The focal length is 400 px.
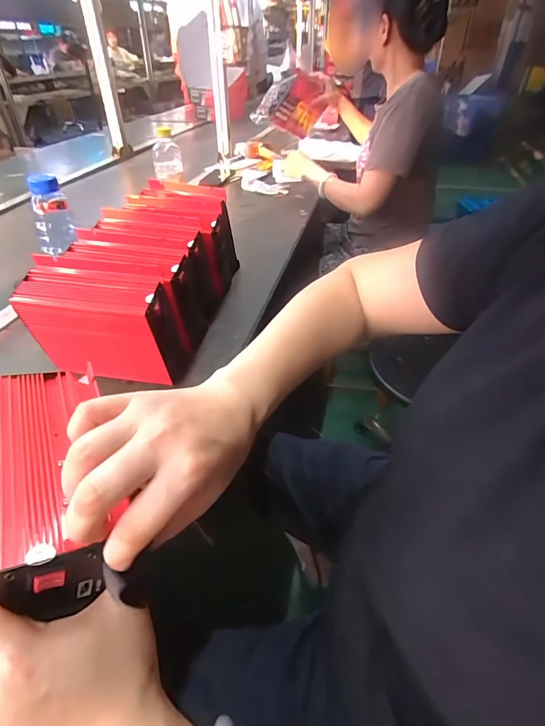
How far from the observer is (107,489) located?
192 mm

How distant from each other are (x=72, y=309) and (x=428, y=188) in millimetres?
997

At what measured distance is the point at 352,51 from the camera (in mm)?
2090

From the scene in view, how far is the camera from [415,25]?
834 millimetres

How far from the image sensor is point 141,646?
0.228 m

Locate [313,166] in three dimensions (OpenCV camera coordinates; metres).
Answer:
(0.124, -0.597, 1.210)

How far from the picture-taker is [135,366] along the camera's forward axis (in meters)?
0.525

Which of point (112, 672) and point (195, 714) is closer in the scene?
point (112, 672)

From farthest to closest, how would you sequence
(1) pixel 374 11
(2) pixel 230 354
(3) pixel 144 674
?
(1) pixel 374 11
(2) pixel 230 354
(3) pixel 144 674

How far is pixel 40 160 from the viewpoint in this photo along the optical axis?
68.44 inches

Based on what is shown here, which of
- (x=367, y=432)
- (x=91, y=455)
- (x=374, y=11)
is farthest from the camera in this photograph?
(x=374, y=11)

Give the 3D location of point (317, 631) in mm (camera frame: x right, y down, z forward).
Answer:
(53, 316, 468)

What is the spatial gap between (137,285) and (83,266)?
0.253 feet

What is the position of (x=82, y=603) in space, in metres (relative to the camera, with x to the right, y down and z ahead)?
(-0.113, 0.143, 0.236)

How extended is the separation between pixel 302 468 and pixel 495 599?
1.805ft

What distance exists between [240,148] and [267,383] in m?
1.476

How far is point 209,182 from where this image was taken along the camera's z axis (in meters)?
1.284

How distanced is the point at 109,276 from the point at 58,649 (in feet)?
1.233

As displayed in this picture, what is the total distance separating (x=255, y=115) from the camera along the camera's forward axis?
1.195 metres

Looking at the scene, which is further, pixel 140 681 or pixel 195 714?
pixel 195 714

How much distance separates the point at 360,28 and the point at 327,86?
4.061ft

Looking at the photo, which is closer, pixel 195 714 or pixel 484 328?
pixel 484 328

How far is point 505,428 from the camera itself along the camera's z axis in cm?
22.0
